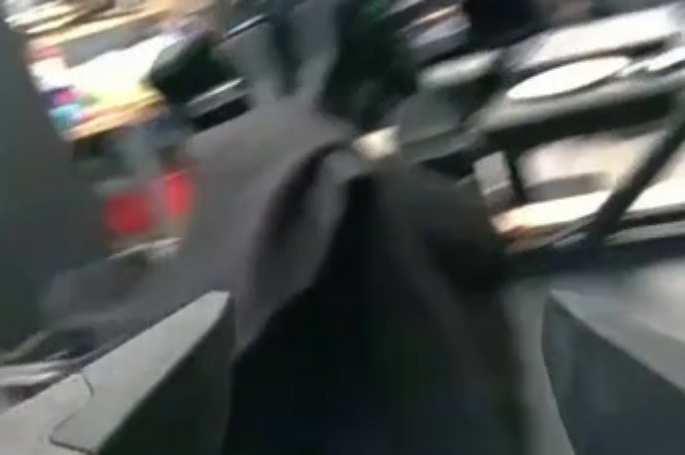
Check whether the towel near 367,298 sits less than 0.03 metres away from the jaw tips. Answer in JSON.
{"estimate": false}
